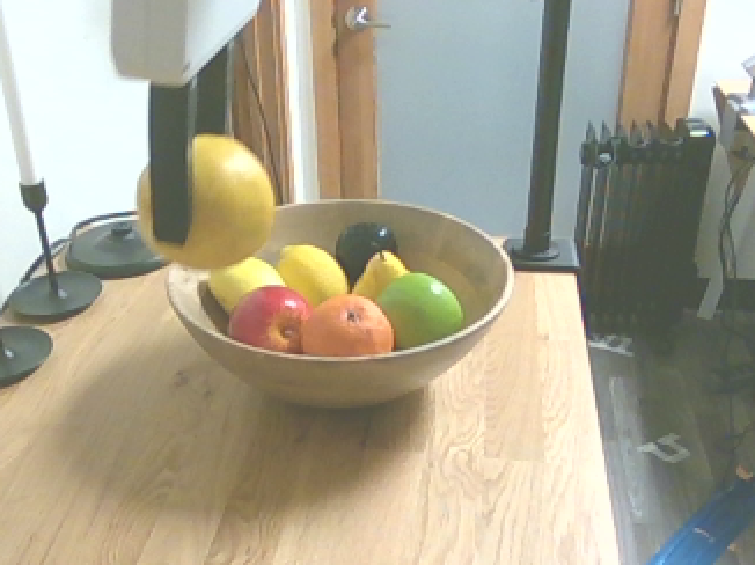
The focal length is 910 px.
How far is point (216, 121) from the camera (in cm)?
55.2
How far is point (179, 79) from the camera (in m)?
0.449
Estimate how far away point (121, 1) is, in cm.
39.6
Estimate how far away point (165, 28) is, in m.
0.398
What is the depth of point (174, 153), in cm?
47.9
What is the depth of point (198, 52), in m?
0.422
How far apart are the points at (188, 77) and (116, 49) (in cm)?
5.1
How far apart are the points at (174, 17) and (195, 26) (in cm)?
1.8
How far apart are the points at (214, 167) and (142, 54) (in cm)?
16.5
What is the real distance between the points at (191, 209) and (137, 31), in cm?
12.0
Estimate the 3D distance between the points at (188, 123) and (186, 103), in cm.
1.1
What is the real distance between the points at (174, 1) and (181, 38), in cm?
1.6
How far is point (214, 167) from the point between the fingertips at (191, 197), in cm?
3.5
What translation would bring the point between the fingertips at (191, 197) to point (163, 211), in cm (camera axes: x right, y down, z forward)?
-1.2, 1.3, -3.9
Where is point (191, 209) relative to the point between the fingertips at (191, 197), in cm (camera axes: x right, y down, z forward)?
0.4, 1.2, -4.3
